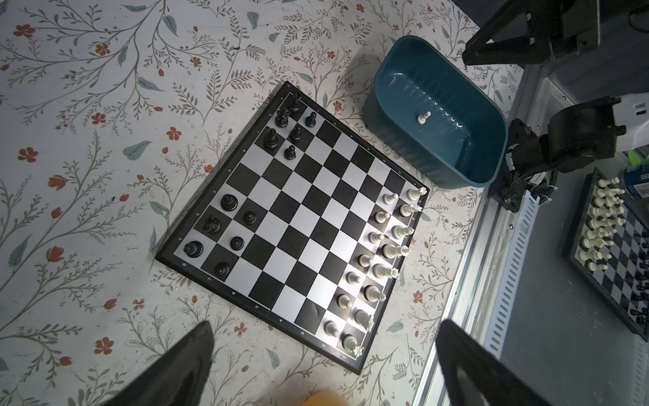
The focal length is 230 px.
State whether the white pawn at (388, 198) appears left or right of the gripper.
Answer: Pretty sure it's right.
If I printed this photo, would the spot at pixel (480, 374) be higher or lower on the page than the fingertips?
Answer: The spot at pixel (480, 374) is lower in the photo.
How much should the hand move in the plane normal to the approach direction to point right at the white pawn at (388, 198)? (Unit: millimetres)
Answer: Move 101 mm to the right and 61 mm down.
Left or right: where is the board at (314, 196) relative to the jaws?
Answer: Looks like left.
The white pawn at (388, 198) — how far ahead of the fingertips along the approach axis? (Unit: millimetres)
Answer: Something like 250 mm.
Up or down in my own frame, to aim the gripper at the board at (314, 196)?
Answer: To aim directly at the board at (314, 196), the end effector must shift, in its own frame, down.
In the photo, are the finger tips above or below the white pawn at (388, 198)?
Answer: In the photo, the finger tips are below the white pawn at (388, 198).
